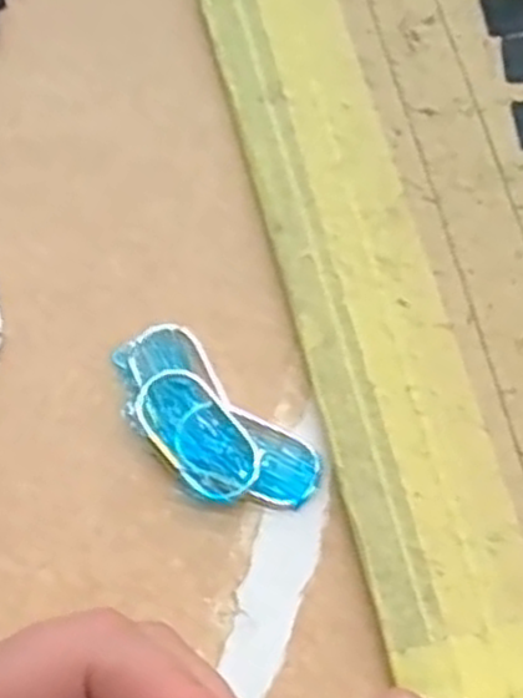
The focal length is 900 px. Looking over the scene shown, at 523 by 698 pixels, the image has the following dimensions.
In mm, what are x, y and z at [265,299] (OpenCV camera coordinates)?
(1, -19, 385)

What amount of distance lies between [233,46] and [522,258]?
0.523 feet

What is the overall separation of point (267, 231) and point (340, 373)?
0.070m

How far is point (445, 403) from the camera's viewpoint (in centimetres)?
36.4

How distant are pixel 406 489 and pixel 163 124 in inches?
7.63

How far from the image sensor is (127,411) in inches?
14.05

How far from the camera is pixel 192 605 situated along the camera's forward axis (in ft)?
1.091

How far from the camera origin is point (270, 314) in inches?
15.07

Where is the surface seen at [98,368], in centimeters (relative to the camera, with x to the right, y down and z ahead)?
(-6.7, 0.8, 37.0)

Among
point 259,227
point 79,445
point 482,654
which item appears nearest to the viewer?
point 482,654

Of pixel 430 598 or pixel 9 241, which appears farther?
pixel 9 241

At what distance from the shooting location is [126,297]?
382 millimetres

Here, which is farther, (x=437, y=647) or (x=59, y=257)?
(x=59, y=257)

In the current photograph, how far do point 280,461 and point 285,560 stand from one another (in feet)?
0.128

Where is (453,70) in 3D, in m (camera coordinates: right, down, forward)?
(0.082, -0.118, 0.428)

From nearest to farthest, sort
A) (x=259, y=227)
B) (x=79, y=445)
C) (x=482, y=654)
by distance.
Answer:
(x=482, y=654) < (x=79, y=445) < (x=259, y=227)

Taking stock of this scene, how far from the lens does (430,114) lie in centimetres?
41.9

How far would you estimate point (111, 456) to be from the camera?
35.6cm

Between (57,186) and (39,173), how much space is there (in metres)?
0.010

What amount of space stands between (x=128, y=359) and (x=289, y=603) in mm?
118

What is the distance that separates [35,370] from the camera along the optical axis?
0.369 m

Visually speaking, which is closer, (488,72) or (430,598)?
(430,598)

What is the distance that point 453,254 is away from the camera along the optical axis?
39.1cm
